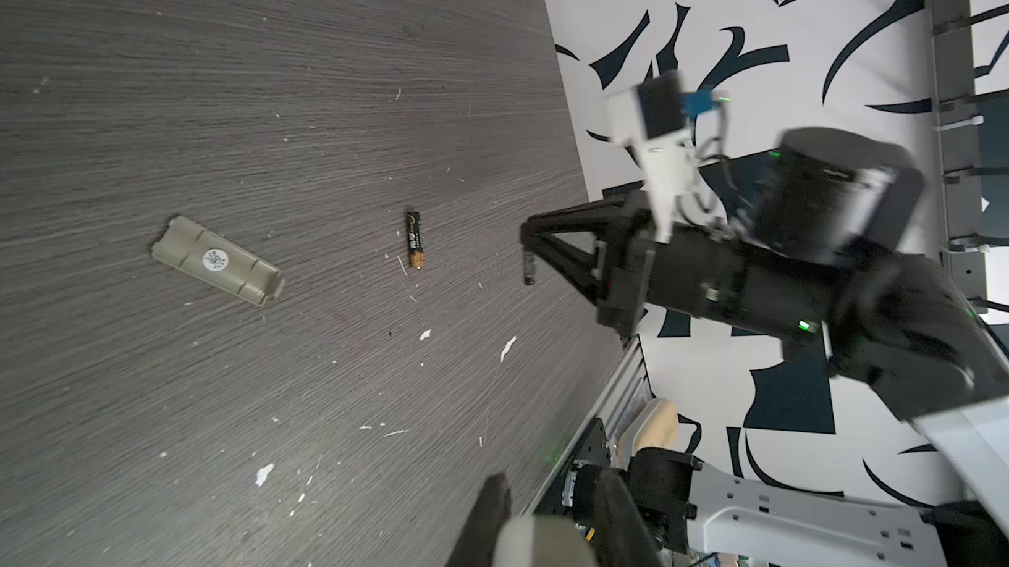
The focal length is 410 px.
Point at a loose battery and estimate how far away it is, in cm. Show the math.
Location: (416, 241)
Opposite edges: (411, 208), (417, 268)
Span in pixels = √((417 − 411)² + (268 − 208)²) = 60 px
Physical span ≈ 4.7 cm
Distance from the camera = focal length × physical span / span in pixels = 410 × 4.7 / 60 = 32.1 cm
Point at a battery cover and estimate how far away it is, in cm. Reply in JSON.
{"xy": [215, 260], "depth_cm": 22.7}
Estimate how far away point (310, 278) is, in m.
0.272
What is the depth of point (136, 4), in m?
0.211
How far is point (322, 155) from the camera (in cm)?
28.7
